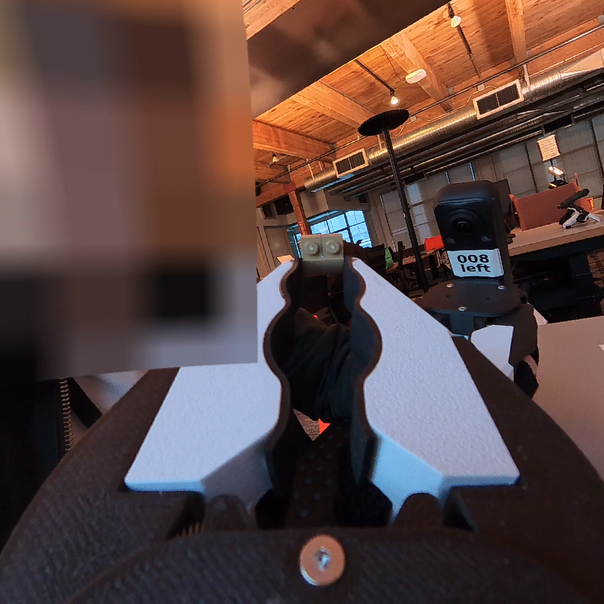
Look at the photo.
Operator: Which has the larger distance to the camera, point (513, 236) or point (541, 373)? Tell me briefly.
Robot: Point (513, 236), by depth.
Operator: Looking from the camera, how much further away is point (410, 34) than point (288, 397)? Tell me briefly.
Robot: By about 444 centimeters.
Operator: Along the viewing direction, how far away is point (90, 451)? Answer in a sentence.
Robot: Its depth is about 7 centimeters.
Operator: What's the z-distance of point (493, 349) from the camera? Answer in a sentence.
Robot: It's 23 centimeters away.
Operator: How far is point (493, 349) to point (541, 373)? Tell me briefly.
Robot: Approximately 33 centimeters.
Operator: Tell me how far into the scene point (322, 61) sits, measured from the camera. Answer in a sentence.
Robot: It's roughly 328 centimeters from the lens.
